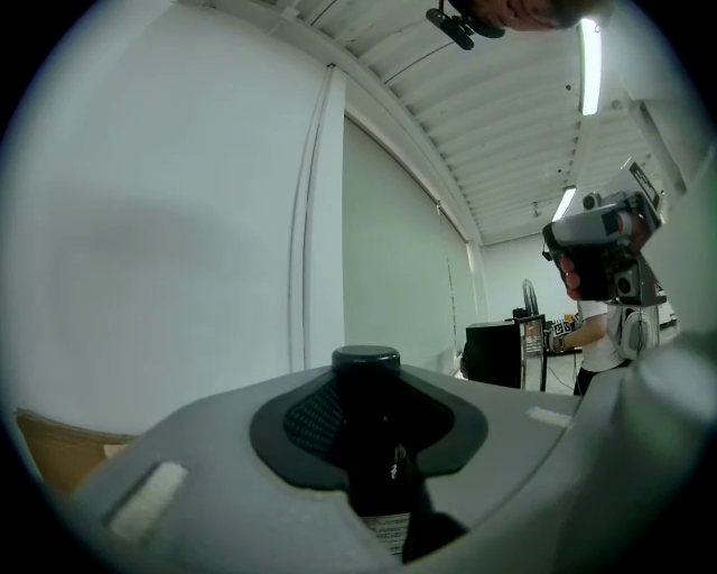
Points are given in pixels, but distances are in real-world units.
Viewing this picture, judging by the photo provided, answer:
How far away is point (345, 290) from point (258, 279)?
0.426 m

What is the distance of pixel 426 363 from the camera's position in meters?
1.130

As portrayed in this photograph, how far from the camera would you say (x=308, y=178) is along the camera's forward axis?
0.408 metres

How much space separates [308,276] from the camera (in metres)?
0.350

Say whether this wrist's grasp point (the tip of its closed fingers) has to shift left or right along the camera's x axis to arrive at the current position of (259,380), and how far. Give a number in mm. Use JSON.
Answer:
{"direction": "left", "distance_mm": 192}

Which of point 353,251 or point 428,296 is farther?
point 428,296

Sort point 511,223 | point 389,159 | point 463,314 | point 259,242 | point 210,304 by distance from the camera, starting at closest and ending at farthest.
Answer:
point 210,304 → point 259,242 → point 389,159 → point 463,314 → point 511,223

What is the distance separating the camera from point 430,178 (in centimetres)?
170.8

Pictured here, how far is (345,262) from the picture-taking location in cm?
72.7

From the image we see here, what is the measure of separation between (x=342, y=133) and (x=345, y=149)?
454 millimetres

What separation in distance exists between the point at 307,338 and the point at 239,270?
18.6 centimetres

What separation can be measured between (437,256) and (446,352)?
3.220 feet

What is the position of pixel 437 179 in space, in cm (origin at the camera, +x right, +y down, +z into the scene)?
(95.6, -127.2, 176.3)

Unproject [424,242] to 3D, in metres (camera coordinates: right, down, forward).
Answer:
(0.591, -0.378, 1.459)

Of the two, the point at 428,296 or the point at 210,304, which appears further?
the point at 428,296

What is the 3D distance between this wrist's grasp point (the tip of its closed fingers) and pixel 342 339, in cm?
28.2

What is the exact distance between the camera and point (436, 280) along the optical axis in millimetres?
1521

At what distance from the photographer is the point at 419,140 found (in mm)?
1309

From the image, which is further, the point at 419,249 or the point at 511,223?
the point at 511,223

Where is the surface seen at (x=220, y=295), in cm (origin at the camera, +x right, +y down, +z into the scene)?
(-24.4, 2.0, 24.8)

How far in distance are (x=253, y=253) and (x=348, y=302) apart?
0.454m

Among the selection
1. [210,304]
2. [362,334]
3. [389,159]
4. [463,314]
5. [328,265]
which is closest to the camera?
[210,304]

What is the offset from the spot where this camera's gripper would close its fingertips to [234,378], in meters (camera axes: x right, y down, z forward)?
(-0.225, 0.112, 0.124)

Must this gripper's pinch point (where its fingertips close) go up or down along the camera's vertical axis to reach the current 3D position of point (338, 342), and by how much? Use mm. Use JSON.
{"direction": "down", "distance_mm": 79}

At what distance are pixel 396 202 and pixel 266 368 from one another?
1302 millimetres

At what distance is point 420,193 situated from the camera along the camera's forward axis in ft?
5.610

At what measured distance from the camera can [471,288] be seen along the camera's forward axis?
9.668 ft
